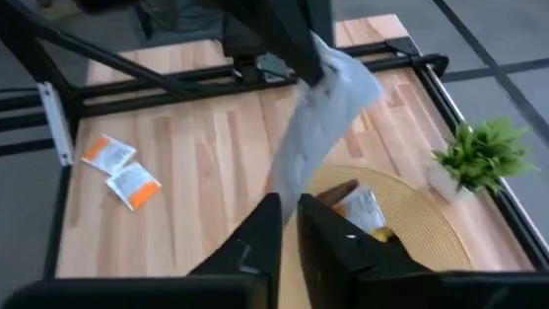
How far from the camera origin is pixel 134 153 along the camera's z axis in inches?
23.72

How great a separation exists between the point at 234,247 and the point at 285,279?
0.447m

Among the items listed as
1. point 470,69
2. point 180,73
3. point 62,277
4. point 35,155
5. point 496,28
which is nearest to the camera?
point 62,277

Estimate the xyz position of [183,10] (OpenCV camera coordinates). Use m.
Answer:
(-0.534, -0.847, 1.860)

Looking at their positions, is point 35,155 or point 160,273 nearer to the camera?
point 160,273

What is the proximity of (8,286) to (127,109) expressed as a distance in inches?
45.77

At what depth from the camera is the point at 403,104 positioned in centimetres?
66.7

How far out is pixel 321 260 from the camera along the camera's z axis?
0.084 meters

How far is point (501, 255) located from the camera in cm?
50.3

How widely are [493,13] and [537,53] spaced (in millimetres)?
422

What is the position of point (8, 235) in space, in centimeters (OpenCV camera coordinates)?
(-117.9, 35.8, 136.6)

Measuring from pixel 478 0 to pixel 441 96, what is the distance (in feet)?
7.104

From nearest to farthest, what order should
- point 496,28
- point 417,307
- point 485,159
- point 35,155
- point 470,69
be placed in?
point 417,307, point 485,159, point 35,155, point 470,69, point 496,28

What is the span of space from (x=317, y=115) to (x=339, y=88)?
0.012 meters

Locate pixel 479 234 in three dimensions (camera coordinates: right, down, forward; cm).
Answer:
(32.8, 12.8, 52.0)

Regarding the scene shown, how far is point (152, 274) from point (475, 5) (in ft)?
8.721

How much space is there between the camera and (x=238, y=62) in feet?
2.136

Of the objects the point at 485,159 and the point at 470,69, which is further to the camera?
the point at 470,69

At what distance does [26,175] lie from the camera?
60.18 inches

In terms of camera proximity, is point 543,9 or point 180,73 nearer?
point 180,73

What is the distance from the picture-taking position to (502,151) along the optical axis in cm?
44.1

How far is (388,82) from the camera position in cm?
70.1

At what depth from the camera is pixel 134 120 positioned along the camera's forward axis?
0.645 metres
